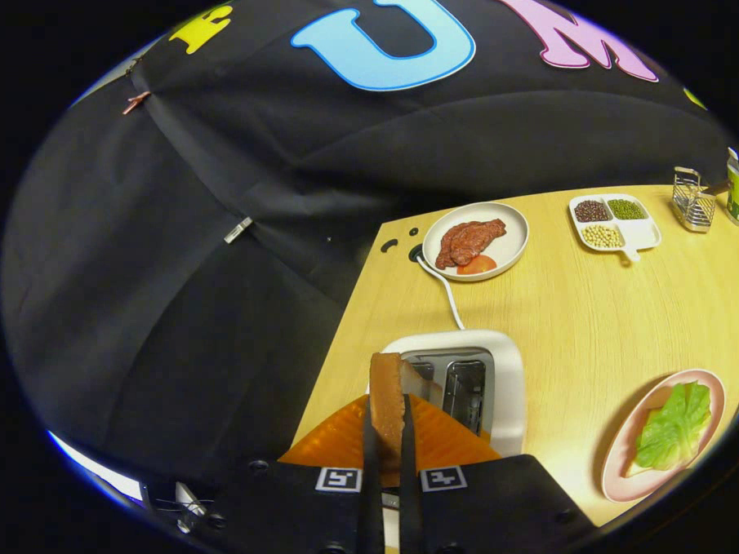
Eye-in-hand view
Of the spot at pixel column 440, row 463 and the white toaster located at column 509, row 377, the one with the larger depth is the white toaster located at column 509, row 377.
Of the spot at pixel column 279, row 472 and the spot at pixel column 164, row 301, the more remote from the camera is the spot at pixel column 164, row 301.
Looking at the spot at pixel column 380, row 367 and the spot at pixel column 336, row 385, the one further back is the spot at pixel column 336, row 385.
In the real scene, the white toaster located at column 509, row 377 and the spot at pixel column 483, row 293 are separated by 262 mm, point to point.
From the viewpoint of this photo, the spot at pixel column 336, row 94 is 424 mm away.
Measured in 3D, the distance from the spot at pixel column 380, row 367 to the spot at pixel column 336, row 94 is 574 mm.
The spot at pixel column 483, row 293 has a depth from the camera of 375 mm.
